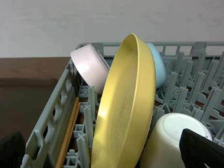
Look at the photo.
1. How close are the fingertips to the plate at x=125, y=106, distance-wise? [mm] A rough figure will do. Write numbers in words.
One hundred thirty-six millimetres.
